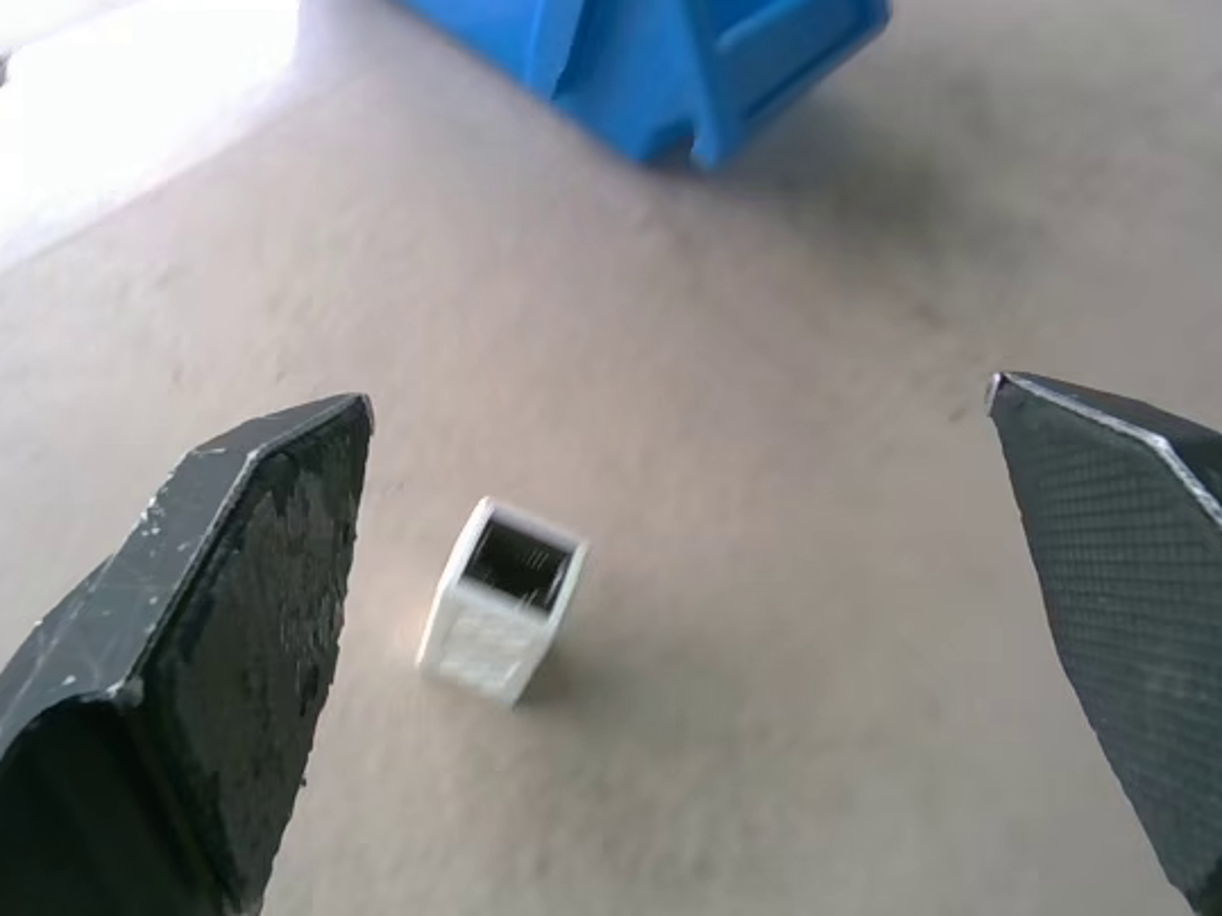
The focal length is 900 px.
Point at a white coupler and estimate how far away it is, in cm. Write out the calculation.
Location: (502, 599)
Opposite edges: (440, 578), (557, 626)
Span in pixels = sqrt((557 - 440)**2 + (626 - 578)**2) = 126 px
True span ~ 1.8 cm
Depth = focal length * true span / span in pixels = 900 * 1.8 / 126 = 12.9 cm
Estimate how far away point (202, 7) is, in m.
0.25
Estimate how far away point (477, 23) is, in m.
0.25
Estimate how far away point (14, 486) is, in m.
0.16
